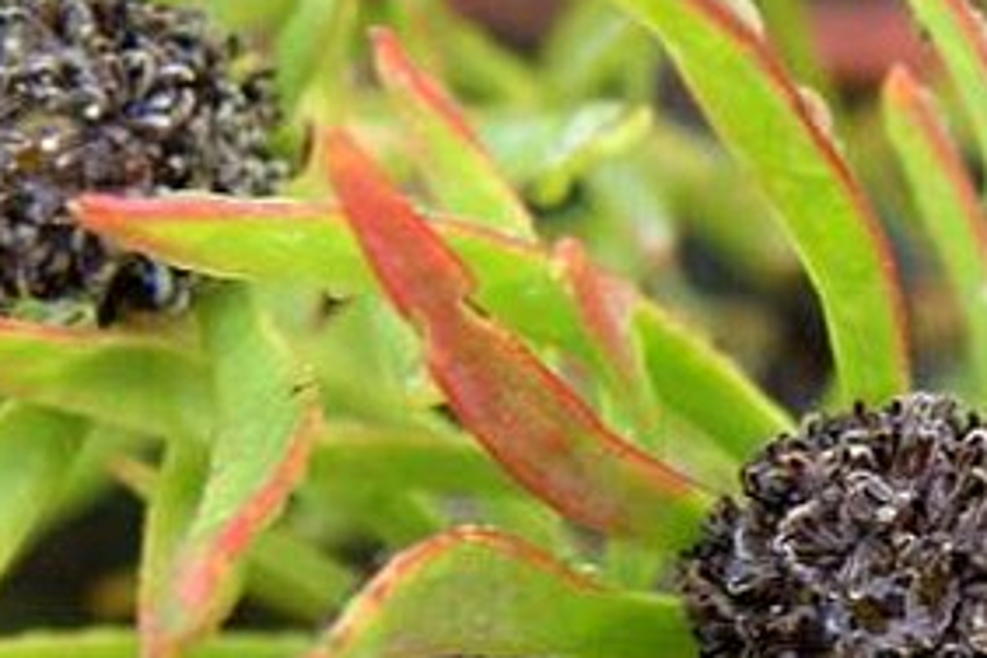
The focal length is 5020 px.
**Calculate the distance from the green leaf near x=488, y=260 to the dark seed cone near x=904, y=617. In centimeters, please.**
1.9cm

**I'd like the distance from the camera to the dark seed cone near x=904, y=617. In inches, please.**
6.8in

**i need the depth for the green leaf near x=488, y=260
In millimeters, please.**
168mm

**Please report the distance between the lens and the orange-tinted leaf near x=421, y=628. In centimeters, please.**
16.1cm

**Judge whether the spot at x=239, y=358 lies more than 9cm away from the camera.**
Yes

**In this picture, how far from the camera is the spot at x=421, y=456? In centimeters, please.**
17.9cm

